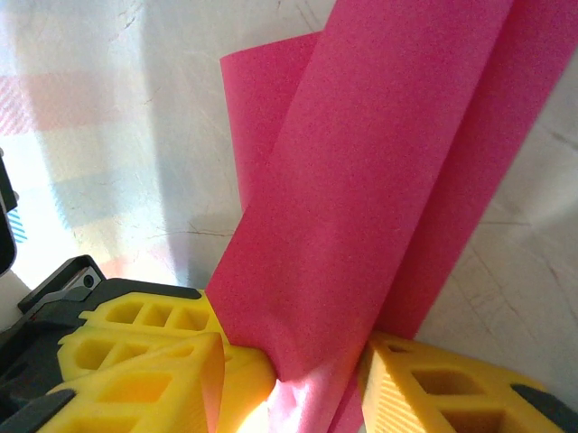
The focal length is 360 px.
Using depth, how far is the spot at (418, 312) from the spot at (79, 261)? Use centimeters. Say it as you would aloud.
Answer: Fifteen centimetres
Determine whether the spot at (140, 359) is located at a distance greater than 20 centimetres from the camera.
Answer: No
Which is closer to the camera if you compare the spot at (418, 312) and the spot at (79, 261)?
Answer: The spot at (418, 312)
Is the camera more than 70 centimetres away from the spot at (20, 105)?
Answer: No
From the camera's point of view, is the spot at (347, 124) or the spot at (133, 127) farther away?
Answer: The spot at (133, 127)
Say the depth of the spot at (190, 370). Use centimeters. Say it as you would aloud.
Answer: Seven centimetres
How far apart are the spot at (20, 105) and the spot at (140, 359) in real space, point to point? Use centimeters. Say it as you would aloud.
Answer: Thirty-two centimetres
